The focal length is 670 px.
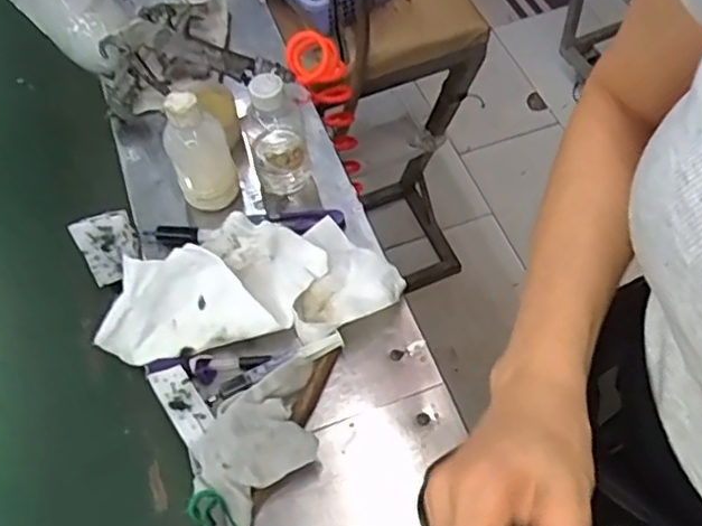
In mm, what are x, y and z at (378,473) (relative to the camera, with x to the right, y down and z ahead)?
(24, 177, 554)

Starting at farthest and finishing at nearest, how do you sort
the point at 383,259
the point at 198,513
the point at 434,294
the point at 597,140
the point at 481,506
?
1. the point at 434,294
2. the point at 383,259
3. the point at 198,513
4. the point at 597,140
5. the point at 481,506

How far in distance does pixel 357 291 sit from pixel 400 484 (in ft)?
0.586

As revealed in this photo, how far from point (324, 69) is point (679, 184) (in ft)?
2.064

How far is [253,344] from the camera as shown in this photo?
615 millimetres

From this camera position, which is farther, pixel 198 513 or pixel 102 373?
pixel 102 373

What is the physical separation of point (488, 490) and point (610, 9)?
1889mm

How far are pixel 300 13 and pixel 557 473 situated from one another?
36.43 inches

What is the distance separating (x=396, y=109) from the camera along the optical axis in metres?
1.368

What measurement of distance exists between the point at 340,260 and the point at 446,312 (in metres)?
0.913

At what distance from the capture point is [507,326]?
1514 millimetres

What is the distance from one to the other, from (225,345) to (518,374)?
13.54 inches

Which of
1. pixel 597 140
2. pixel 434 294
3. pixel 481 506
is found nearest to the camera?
pixel 481 506

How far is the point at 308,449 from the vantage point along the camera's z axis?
21.09 inches

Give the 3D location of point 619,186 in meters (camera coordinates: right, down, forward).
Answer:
(0.151, -0.043, 0.373)

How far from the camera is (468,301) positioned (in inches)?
60.94

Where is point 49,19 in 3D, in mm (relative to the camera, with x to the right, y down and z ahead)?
(-327, -264, 743)

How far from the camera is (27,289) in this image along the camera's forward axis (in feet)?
2.372

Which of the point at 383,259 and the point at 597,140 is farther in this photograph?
the point at 383,259

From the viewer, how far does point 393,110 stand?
4.471ft

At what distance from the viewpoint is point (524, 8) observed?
2.142m

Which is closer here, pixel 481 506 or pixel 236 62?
pixel 481 506

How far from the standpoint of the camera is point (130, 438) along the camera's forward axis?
2.027 ft
